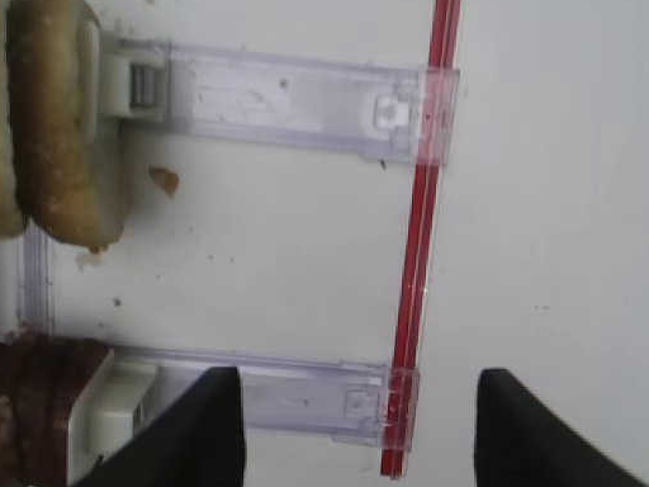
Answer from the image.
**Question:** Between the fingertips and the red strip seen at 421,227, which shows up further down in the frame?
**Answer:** the fingertips

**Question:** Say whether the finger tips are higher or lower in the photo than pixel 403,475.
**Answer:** higher

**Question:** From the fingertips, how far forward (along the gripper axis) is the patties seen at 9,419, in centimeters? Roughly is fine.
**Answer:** 9

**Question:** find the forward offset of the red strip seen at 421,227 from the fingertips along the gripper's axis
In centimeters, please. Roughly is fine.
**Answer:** 15

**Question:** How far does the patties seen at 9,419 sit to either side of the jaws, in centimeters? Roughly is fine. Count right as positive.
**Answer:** -12

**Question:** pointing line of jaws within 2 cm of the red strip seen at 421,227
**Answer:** no

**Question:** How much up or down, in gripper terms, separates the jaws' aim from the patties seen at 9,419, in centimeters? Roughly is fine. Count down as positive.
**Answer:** +6

